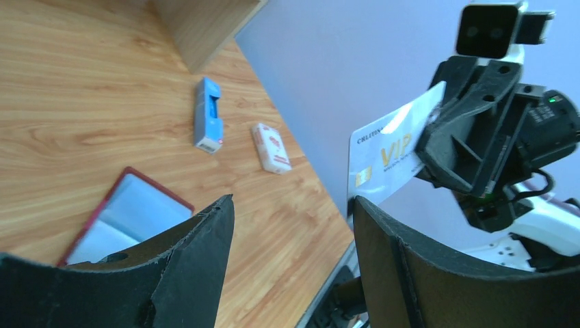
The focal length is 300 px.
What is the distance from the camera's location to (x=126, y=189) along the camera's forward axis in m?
0.347

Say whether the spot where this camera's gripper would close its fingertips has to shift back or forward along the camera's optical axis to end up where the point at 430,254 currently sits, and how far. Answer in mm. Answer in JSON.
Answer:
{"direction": "back", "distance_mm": 70}

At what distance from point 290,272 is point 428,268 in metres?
0.481

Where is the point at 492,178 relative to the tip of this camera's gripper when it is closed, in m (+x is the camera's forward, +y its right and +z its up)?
(0.066, 0.146, 0.009)

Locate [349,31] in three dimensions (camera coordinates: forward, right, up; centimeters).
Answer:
(76.5, 14.2, 35.4)

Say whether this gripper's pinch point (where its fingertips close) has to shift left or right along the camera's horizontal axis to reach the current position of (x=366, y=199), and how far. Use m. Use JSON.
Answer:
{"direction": "right", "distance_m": 0.035}

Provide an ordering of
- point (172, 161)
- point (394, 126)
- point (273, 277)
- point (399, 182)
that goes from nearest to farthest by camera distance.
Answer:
point (394, 126), point (399, 182), point (172, 161), point (273, 277)

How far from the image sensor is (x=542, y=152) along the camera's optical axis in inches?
10.65

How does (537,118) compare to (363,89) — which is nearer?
(537,118)

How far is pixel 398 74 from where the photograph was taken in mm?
734

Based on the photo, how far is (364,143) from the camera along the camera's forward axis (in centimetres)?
13.6

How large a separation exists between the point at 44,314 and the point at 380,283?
8.9 cm

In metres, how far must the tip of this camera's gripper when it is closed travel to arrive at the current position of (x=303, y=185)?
0.577

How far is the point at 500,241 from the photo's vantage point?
1.601 feet

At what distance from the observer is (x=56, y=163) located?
1.023 feet

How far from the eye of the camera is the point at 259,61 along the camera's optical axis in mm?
891

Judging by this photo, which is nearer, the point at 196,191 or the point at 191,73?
the point at 196,191

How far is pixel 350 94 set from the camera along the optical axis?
792 millimetres

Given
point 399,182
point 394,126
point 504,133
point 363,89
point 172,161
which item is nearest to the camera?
point 394,126

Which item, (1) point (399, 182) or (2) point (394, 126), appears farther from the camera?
(1) point (399, 182)

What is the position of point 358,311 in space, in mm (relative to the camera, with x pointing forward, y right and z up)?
(548, 118, -271)

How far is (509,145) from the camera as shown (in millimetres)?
222

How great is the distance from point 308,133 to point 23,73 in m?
0.631

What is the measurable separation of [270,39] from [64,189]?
2.326 feet

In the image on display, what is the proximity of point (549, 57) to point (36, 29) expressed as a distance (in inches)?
35.34

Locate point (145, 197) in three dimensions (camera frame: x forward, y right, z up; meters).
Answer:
(0.361, -0.184, -0.038)

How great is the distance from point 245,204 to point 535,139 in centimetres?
40.8
